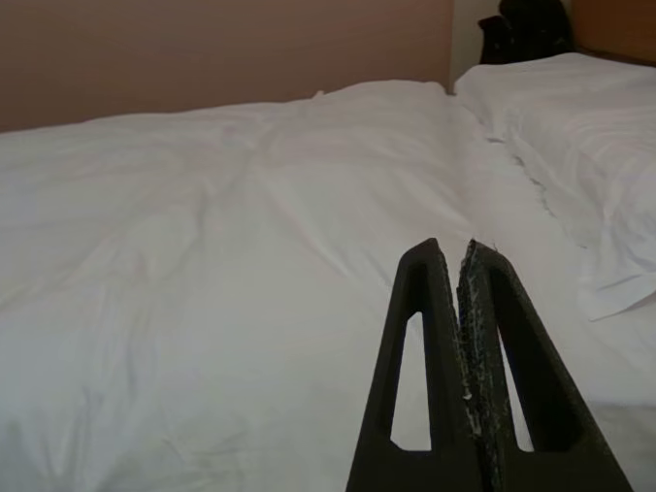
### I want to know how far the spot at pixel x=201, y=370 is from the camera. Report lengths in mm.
The spot at pixel x=201, y=370 sits about 507 mm away.

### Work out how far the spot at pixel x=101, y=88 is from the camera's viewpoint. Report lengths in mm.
Approximately 2840 mm.

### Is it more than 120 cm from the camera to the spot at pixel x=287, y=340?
nope

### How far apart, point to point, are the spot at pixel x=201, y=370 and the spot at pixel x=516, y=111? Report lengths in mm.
Looks like 928 mm.

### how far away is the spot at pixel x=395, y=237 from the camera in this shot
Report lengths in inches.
23 in or so.

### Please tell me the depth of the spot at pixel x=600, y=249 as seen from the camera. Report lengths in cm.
Close to 63 cm.

